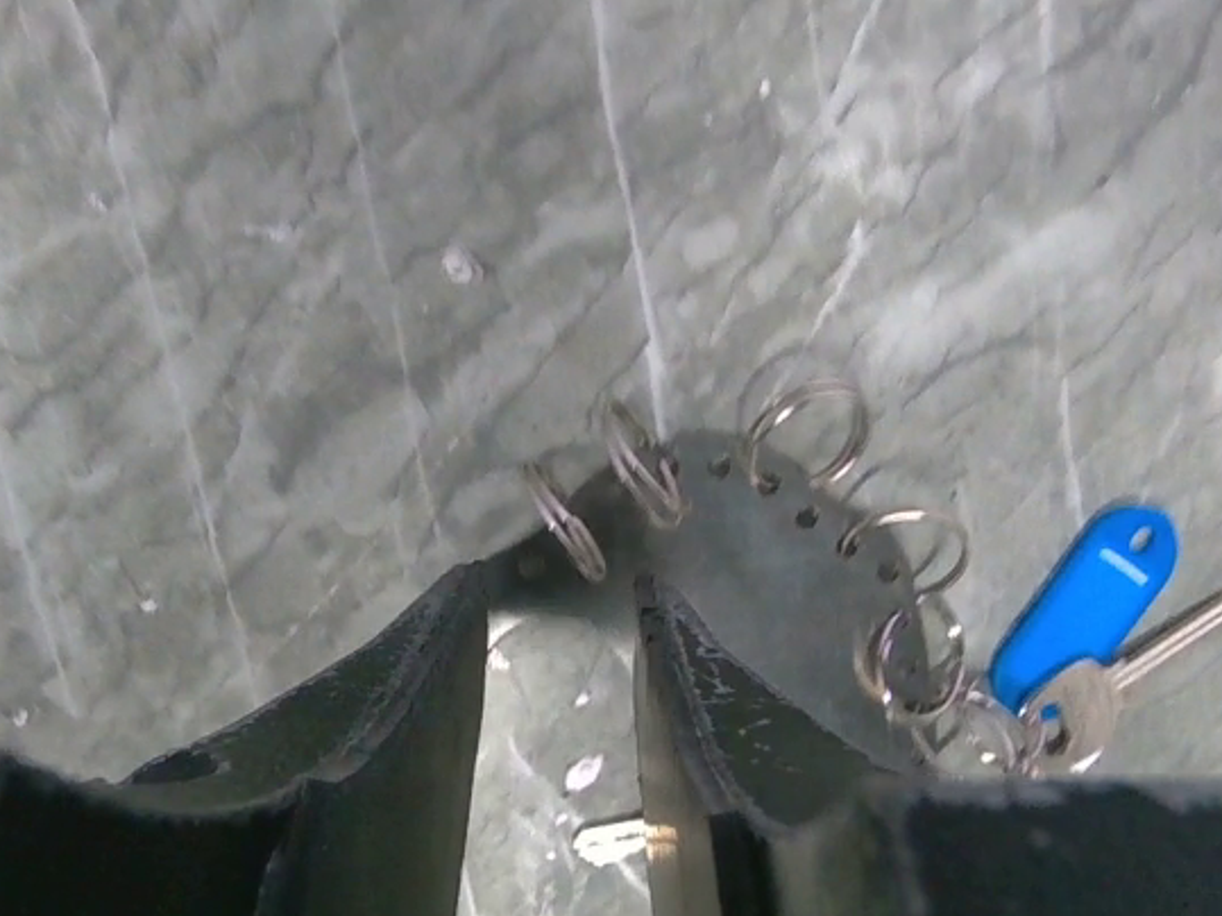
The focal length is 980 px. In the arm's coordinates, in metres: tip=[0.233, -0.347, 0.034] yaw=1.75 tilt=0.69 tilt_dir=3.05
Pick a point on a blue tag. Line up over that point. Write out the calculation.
Blue tag: pixel (1093, 599)
Where the gripper would land: (539, 545)
Offset right in the picture: about 0.109 m
Offset up in the picture: about -0.016 m
Picture right, in the arm's axes = (cos(yaw), sin(yaw)) = (cos(1.75), sin(1.75)) = (-0.178, 0.984)
Picture up, in the arm's axes = (-sin(yaw), cos(yaw)) = (-0.984, -0.178)
Move = offset right * picture right + offset up * picture up = 0.109 * (-0.178, 0.984) + (-0.016) * (-0.984, -0.178) = (-0.004, 0.110) m
New position = tip + move = (0.233, -0.347) + (-0.004, 0.110) = (0.229, -0.237) m
Length of the move = sqrt((-0.004)^2 + 0.110^2) = 0.110 m
Lined up to begin with (within 0.02 m)? 0.110 >= 0.02, so no
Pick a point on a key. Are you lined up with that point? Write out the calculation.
Key: pixel (1087, 690)
Where the gripper would land: (539, 545)
Offset right in the picture: about 0.110 m
Offset up in the picture: about -0.035 m
Picture right, in the arm's axes = (cos(yaw), sin(yaw)) = (cos(1.75), sin(1.75)) = (-0.178, 0.984)
Picture up, in the arm's axes = (-sin(yaw), cos(yaw)) = (-0.984, -0.178)
Move = offset right * picture right + offset up * picture up = 0.110 * (-0.178, 0.984) + (-0.035) * (-0.984, -0.178) = (0.015, 0.114) m
New position = tip + move = (0.233, -0.347) + (0.015, 0.114) = (0.248, -0.233) m
Length of the move = sqrt(0.015^2 + 0.114^2) = 0.115 m
Lined up (within 0.02 m)? 0.115 >= 0.02, so no
